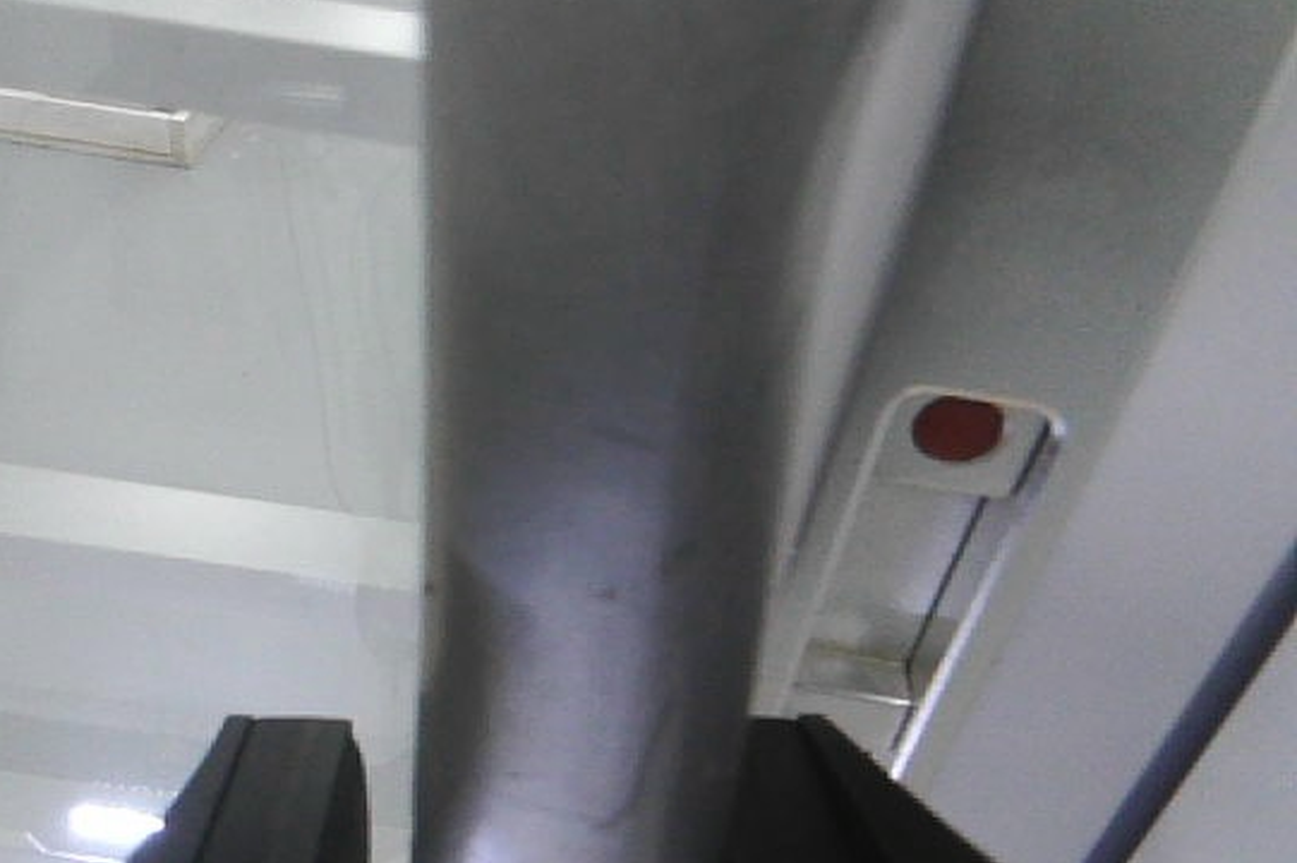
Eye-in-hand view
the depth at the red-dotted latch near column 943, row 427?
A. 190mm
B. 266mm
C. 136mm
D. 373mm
A.

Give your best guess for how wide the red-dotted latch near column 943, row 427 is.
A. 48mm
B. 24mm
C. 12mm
B.

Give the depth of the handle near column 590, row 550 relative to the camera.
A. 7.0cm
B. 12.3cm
A.

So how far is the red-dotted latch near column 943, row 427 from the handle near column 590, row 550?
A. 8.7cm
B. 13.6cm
B.

